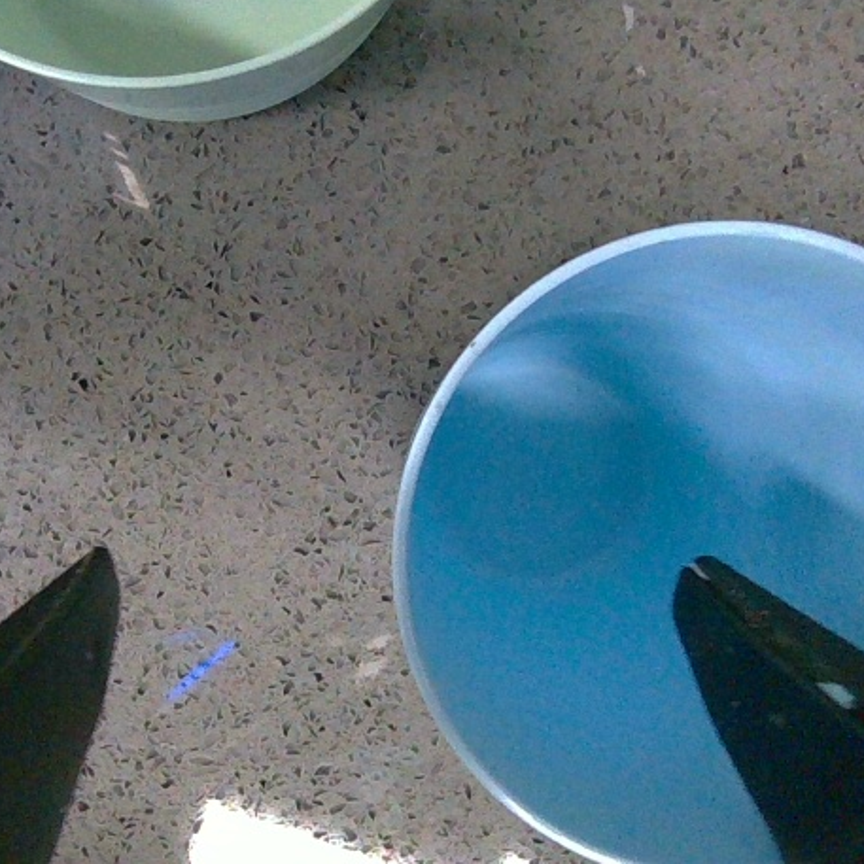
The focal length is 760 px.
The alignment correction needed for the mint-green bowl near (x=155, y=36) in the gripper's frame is 5cm left and 6cm up.
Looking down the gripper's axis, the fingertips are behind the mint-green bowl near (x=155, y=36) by 11cm.
